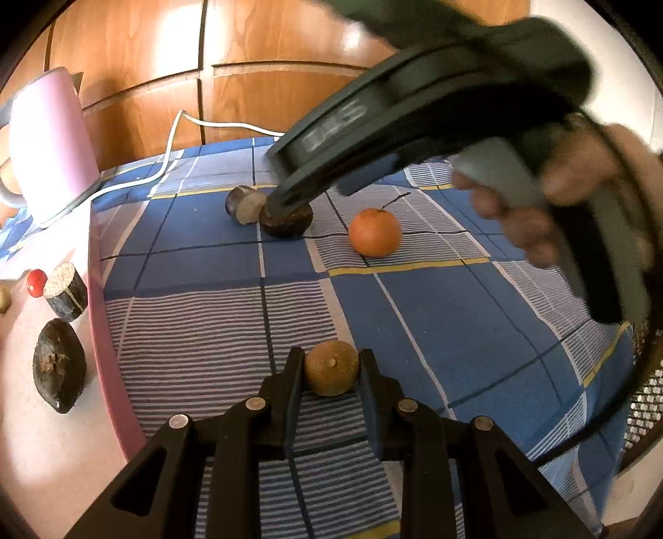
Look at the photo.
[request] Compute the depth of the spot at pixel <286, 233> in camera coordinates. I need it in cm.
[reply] Maybe 19.2 centimeters.
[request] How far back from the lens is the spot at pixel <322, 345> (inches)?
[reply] Close to 4.4 inches.
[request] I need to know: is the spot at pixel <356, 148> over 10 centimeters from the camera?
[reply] Nope
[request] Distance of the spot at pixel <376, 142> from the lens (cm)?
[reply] It's about 6.5 centimeters away.
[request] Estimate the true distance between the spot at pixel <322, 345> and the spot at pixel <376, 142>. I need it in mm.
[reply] About 84 millimeters, straight-line.
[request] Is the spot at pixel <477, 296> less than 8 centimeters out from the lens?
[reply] Nope
